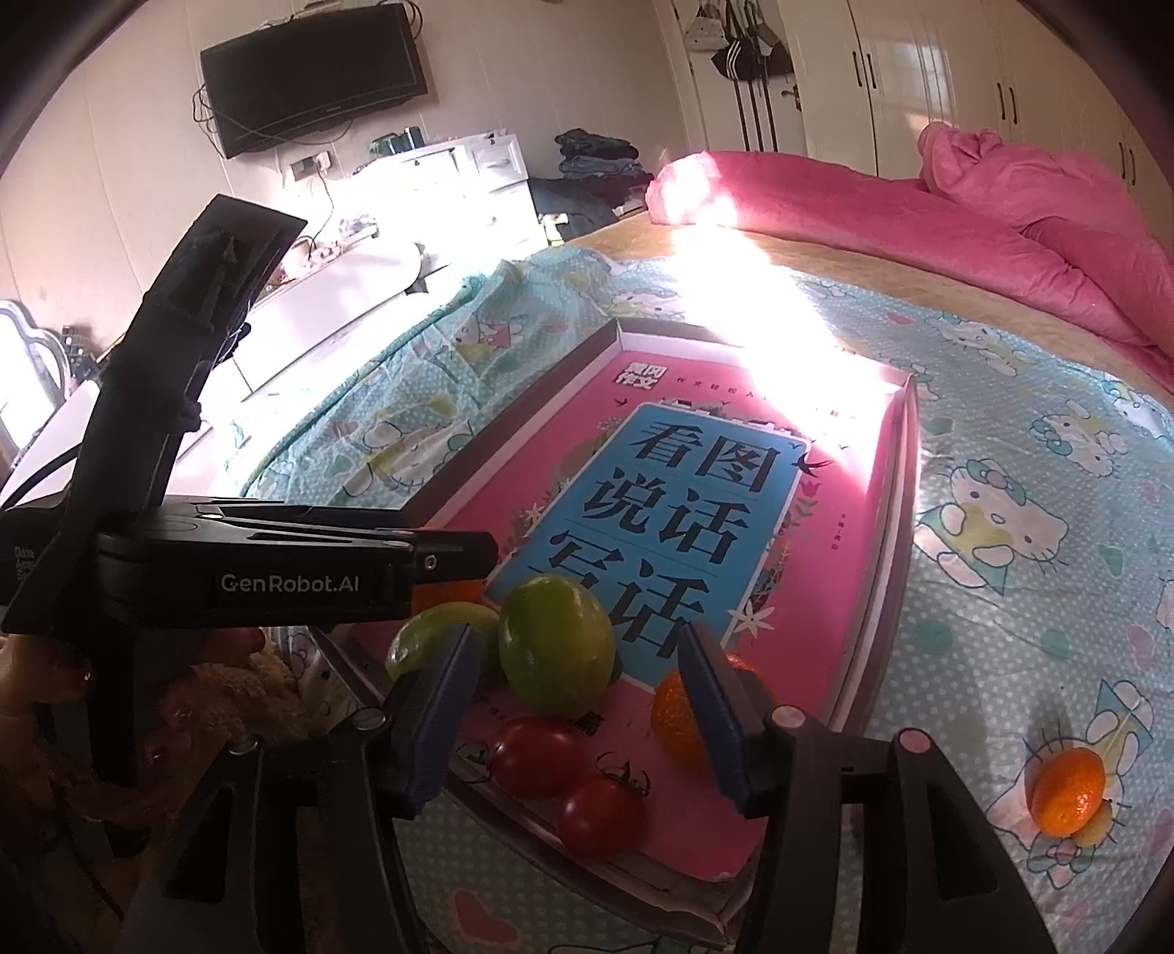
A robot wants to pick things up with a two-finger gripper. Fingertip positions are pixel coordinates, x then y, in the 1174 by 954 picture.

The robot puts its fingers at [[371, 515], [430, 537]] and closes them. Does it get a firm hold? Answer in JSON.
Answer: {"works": false, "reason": "off_balance"}

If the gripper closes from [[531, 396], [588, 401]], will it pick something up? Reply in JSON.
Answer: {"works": true}

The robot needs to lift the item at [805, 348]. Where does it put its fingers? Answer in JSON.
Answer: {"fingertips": [[875, 460], [930, 481]]}

